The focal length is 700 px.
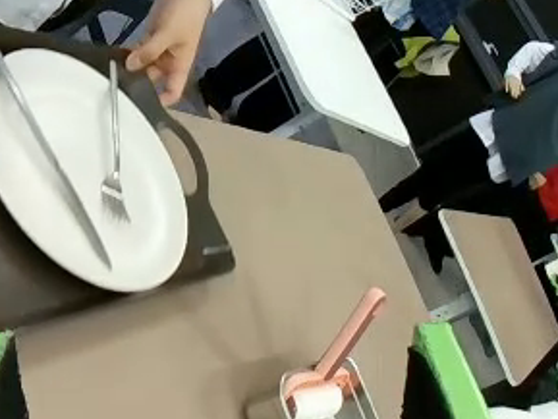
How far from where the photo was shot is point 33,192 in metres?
0.56

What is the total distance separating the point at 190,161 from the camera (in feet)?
2.69

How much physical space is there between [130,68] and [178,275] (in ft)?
0.73

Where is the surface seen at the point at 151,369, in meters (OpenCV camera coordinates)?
(-0.110, 0.142, 0.601)

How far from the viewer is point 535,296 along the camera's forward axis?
2.62m

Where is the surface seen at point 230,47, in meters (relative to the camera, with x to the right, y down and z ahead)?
(-0.223, -0.768, 3.261)

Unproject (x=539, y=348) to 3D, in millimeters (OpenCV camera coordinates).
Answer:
(918, 494, 2327)

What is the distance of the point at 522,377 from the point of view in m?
2.01

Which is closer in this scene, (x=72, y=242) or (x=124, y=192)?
(x=72, y=242)

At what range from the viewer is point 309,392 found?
2.300 feet

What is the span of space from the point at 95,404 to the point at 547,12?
4687mm

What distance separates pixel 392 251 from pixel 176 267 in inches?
25.31

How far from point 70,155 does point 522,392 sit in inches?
76.57

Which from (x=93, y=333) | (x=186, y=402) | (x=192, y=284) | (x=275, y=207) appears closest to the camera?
(x=93, y=333)

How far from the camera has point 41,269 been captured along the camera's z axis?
1.784 feet

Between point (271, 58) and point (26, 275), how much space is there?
2335 millimetres

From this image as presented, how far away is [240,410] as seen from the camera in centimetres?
67.9

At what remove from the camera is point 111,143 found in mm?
671

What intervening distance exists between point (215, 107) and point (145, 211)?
2270 millimetres

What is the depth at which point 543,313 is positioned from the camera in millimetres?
2610

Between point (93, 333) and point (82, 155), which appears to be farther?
point (82, 155)

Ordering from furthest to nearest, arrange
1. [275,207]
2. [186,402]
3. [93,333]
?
[275,207] > [186,402] > [93,333]

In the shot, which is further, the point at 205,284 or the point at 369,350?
the point at 369,350
